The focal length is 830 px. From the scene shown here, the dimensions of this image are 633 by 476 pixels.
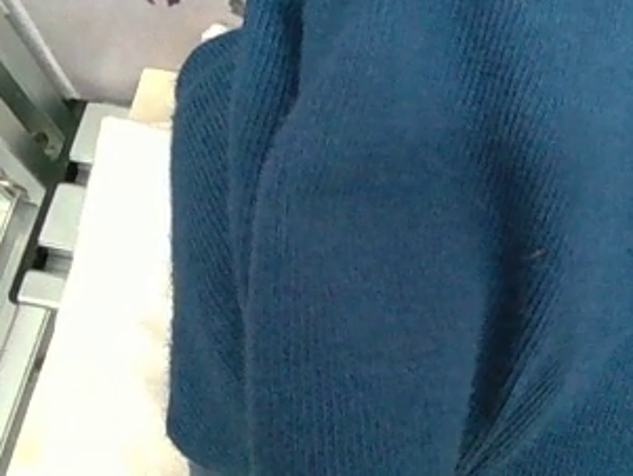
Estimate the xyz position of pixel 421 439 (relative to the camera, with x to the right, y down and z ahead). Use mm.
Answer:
(9, 17, 70)

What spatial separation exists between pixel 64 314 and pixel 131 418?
0.142ft

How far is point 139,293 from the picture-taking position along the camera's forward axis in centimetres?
20.1

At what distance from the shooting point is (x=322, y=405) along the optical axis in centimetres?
6.7

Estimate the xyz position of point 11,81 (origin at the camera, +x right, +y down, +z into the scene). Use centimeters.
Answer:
(-9.1, -4.7, 25.2)

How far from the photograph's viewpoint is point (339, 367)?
68 mm

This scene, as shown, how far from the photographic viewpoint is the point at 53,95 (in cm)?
26.9

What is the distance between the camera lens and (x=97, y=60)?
25.5cm

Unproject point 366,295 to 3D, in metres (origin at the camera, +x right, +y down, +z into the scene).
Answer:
(0.004, 0.005, 0.070)

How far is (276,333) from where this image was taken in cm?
6.8

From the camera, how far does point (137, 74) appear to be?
0.842 ft

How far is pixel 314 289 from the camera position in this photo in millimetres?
69

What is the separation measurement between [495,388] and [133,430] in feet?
0.382

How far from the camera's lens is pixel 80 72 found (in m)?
0.263

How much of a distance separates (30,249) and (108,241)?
58 mm
